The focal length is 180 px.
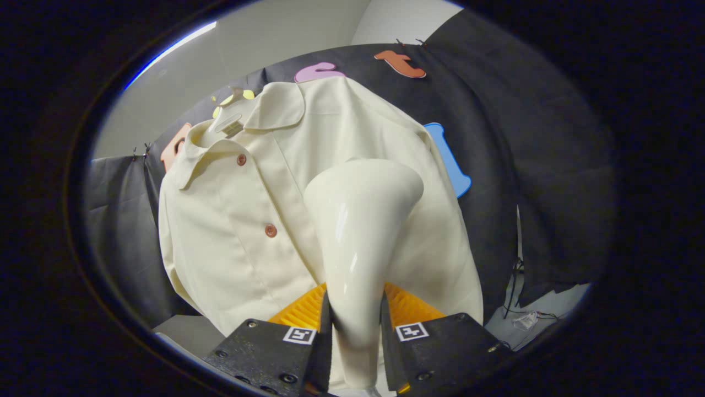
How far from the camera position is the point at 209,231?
0.468ft

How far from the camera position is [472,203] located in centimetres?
49.4

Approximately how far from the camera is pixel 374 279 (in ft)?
0.337

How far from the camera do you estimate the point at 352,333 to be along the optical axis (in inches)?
3.59

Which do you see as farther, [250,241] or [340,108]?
[340,108]

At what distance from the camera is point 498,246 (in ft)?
1.626

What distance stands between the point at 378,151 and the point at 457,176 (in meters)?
0.443

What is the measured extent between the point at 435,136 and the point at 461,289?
1.687ft

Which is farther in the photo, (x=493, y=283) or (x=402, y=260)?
(x=493, y=283)

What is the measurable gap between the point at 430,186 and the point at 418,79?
623mm

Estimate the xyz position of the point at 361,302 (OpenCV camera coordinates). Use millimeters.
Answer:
(3, 68, 96)

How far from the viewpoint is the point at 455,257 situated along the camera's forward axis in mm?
159

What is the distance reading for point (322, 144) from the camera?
171mm

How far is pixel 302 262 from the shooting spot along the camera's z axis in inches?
5.88

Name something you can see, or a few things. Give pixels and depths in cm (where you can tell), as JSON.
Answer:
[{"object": "garment steamer", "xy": [358, 231], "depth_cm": 10.6}, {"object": "hanger", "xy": [228, 124]}, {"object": "cream shirt", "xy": [259, 220], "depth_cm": 15.0}]

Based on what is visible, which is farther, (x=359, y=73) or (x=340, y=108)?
(x=359, y=73)

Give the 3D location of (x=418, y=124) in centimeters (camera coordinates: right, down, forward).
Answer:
(7.2, -10.8, 18.2)

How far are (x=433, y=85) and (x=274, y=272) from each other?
76.2cm
